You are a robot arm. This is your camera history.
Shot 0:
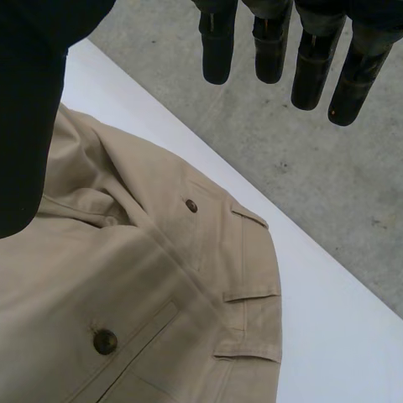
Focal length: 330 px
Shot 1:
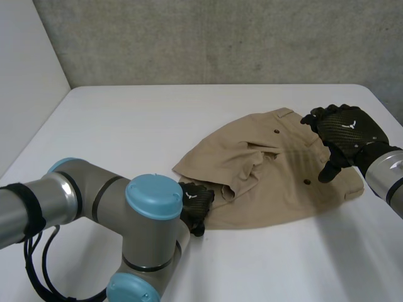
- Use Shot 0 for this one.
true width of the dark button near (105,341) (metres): 0.016
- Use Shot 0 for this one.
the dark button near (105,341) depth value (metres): 0.220
